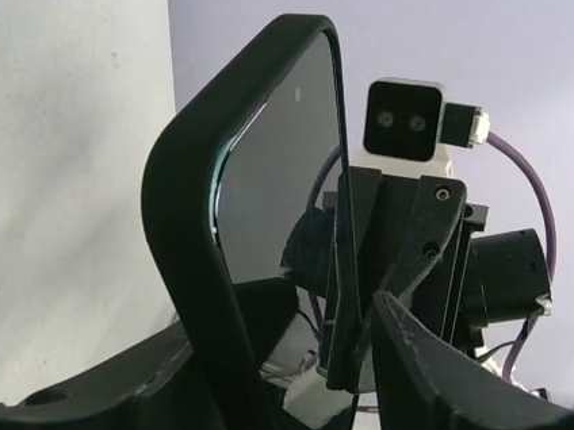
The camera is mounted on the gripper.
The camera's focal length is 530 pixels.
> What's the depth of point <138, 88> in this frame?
20.8 inches
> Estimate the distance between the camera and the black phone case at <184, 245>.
3.0 inches
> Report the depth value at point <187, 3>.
26.2 inches
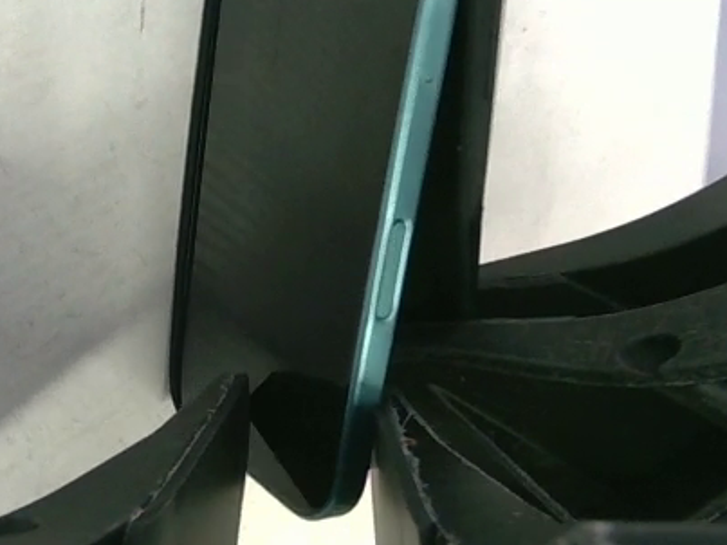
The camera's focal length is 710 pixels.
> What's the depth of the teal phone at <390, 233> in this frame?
4.9 inches
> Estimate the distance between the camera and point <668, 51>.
16.9 inches
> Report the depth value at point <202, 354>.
6.7 inches
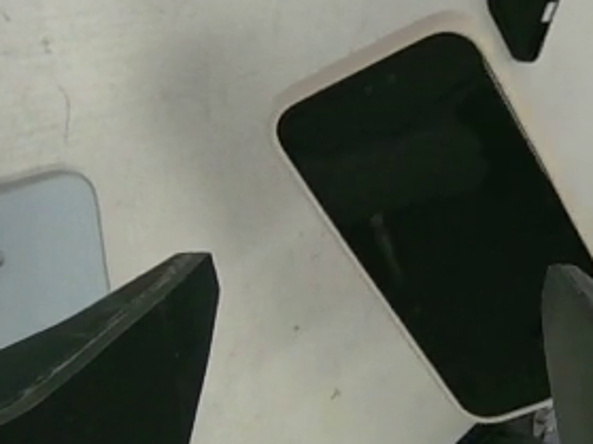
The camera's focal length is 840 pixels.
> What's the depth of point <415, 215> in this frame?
10.5 inches
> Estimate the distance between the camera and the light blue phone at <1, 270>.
11.4 inches
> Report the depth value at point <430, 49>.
9.2 inches
